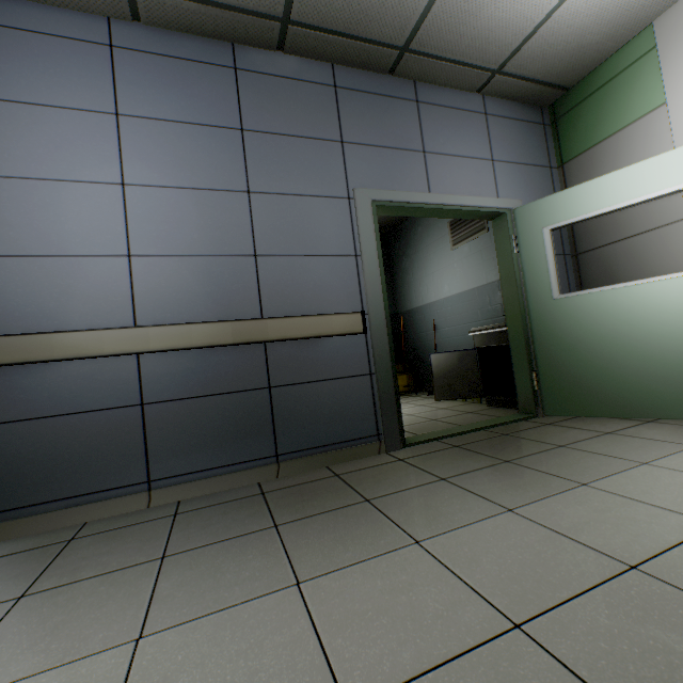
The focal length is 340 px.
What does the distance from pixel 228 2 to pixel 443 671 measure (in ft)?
11.8

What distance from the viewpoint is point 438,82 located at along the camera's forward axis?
3252mm

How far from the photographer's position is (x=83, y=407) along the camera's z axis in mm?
2092

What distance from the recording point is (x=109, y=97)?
2.30 metres

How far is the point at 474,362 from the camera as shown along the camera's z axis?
432 cm

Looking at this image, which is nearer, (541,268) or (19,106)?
(19,106)

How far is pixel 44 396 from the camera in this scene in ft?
6.66

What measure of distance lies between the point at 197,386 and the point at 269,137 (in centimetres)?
197

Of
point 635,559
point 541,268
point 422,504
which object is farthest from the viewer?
point 541,268

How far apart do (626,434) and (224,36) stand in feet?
13.7

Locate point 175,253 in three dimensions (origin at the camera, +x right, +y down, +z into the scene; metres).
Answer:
(-1.14, -0.61, 2.35)

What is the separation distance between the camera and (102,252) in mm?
2201

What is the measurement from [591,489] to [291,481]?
5.60 feet

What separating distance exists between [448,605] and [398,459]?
4.90ft

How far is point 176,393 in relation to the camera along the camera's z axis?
2.27 m

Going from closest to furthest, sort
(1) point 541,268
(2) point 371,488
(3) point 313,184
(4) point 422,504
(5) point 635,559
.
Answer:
1. (5) point 635,559
2. (4) point 422,504
3. (2) point 371,488
4. (3) point 313,184
5. (1) point 541,268

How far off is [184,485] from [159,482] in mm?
149

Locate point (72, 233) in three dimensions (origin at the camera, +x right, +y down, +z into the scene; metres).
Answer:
(-1.70, -0.68, 2.15)

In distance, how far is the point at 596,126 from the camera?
337cm

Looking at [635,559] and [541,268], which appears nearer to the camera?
[635,559]

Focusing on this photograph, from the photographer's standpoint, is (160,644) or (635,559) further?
(635,559)

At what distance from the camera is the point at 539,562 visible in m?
1.18

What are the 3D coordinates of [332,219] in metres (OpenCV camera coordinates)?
(-0.07, -0.99, 2.78)
